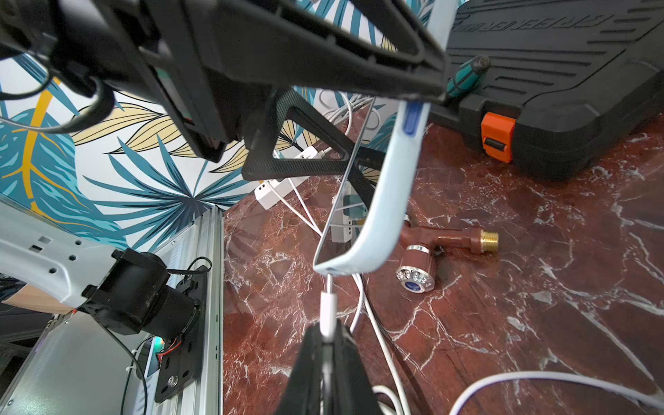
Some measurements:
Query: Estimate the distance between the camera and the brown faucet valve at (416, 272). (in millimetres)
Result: 228 millimeters
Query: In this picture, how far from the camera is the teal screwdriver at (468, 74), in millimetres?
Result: 275 millimeters
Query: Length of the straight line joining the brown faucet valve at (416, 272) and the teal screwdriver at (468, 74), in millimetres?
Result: 224 millimeters
